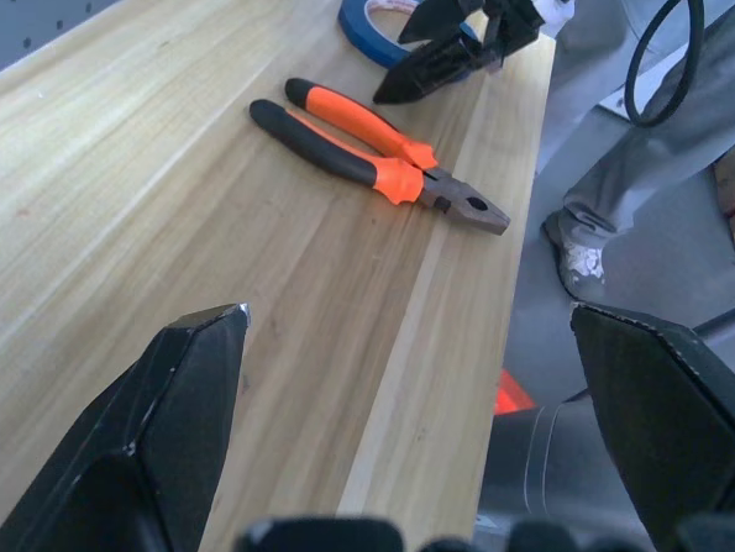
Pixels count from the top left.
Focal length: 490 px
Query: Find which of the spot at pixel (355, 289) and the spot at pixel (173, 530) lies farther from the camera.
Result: the spot at pixel (355, 289)
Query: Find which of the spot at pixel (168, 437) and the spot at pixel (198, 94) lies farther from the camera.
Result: the spot at pixel (198, 94)
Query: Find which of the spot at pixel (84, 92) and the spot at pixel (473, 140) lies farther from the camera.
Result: the spot at pixel (473, 140)
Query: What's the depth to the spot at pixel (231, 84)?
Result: about 0.29 meters
